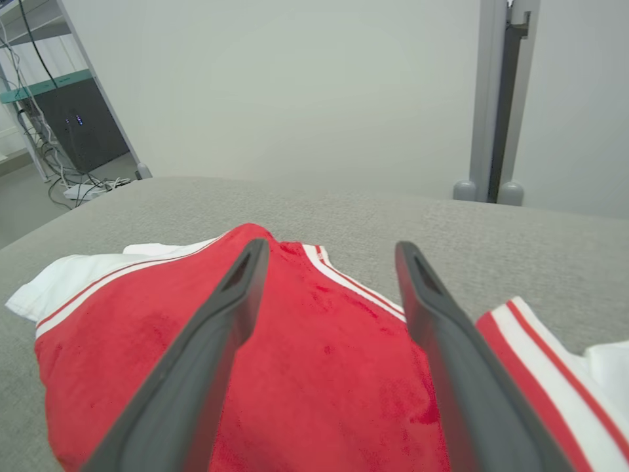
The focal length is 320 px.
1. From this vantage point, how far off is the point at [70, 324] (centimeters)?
Approximately 19.4 cm.
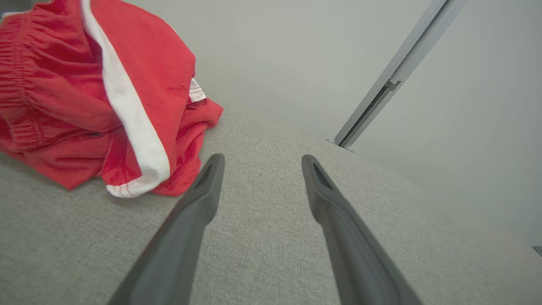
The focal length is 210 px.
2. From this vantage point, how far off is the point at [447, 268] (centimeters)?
Approximately 26.1 cm.
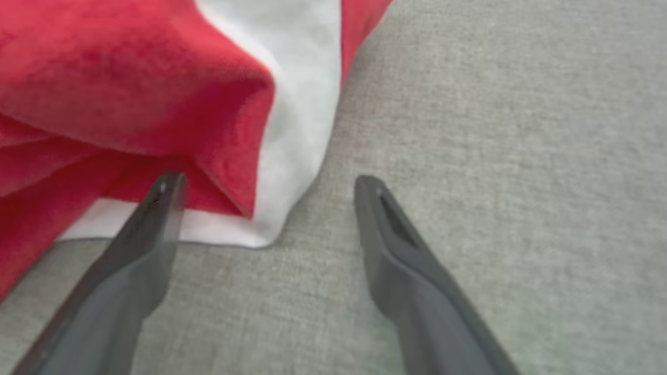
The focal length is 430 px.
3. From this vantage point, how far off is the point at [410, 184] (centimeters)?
Approximately 12.0 cm.
